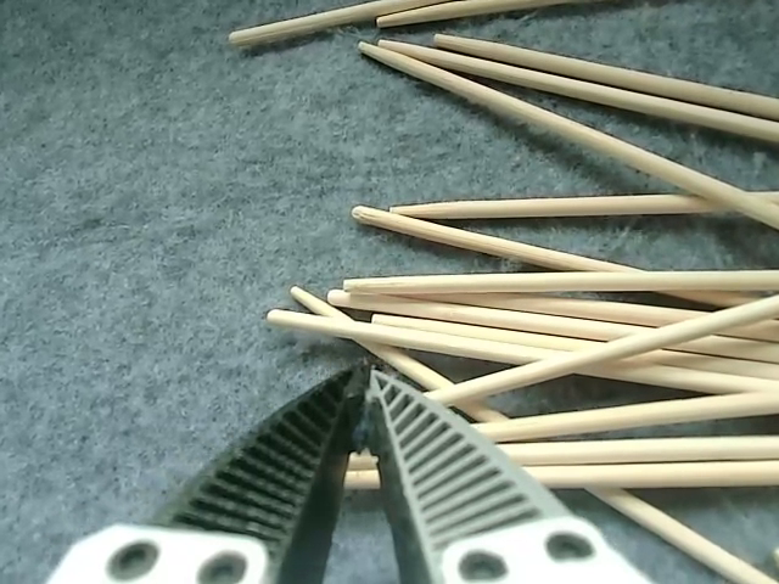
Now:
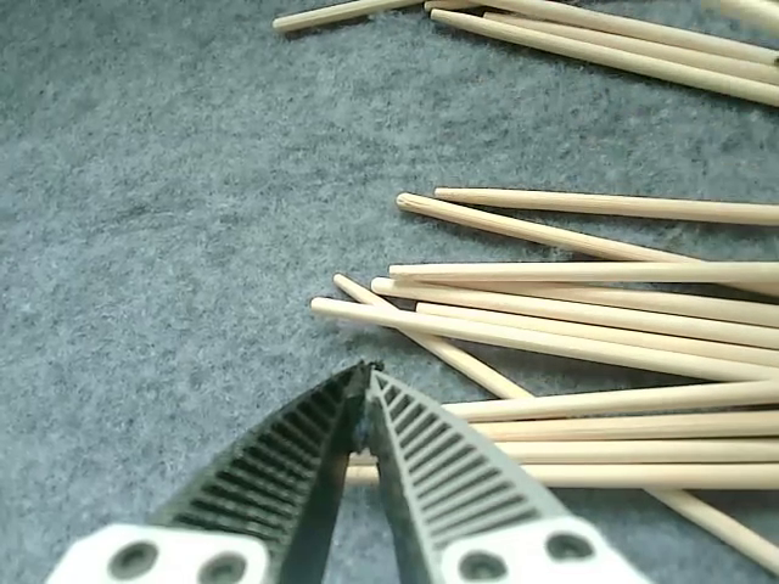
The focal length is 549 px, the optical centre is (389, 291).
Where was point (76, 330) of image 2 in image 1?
[27, 346]
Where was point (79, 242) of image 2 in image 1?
[31, 256]
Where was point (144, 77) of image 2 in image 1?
[99, 88]
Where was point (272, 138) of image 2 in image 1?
[228, 151]
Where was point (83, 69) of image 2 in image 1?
[36, 80]
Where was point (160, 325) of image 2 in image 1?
[114, 340]
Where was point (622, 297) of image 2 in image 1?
[570, 307]
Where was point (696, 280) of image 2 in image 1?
[637, 289]
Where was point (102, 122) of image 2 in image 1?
[56, 133]
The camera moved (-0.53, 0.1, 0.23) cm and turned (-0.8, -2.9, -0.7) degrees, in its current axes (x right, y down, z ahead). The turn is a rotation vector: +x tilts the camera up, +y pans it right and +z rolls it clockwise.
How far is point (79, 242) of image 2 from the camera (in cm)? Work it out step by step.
Same point in image 1: (31, 256)
Lens distortion: small
With the camera's turn undone = (31, 256) rotated by (0.8, 2.9, 0.7) degrees = (70, 245)
Parallax in x = 70 - 79 = -9 px, too small to triangulate
Estimated depth ~ 22.3 cm
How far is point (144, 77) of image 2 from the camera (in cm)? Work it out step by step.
Same point in image 1: (99, 88)
Lens distortion: small
With the camera's turn undone = (99, 88) rotated by (0.8, 2.9, 0.7) degrees = (135, 81)
Parallax in x = 135 - 144 = -9 px, too small to triangulate
Estimated depth ~ 24.6 cm
